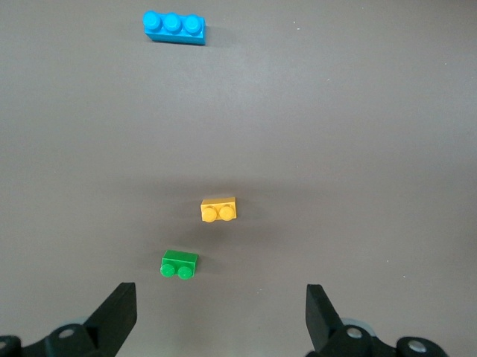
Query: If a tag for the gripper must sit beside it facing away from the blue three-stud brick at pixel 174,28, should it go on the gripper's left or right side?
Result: right
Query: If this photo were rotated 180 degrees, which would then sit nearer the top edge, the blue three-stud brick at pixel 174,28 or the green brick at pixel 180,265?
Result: the green brick
